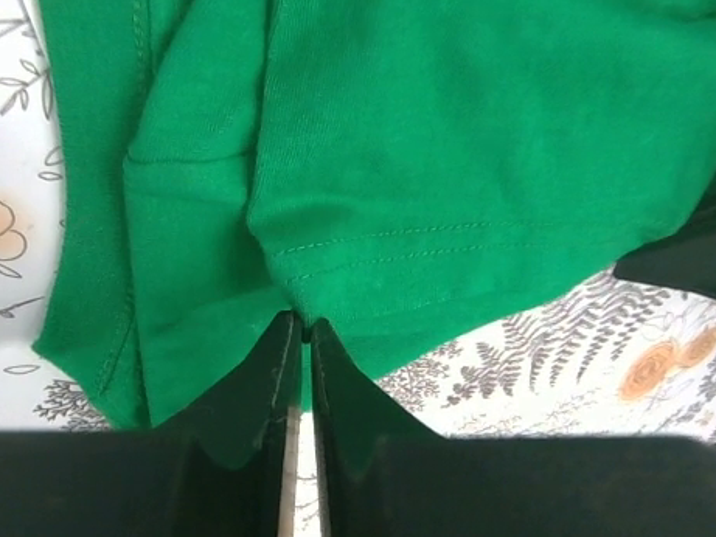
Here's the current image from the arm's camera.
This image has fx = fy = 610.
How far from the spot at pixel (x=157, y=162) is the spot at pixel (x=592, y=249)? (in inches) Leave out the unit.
5.6
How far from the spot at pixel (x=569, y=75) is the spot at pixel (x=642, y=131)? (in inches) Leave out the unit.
1.4
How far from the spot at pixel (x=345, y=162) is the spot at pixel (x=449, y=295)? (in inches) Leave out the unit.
2.1
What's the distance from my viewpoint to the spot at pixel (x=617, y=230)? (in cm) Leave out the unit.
20.6
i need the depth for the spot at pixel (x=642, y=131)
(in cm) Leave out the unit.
18.6
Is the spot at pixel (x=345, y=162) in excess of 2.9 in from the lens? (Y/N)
Y
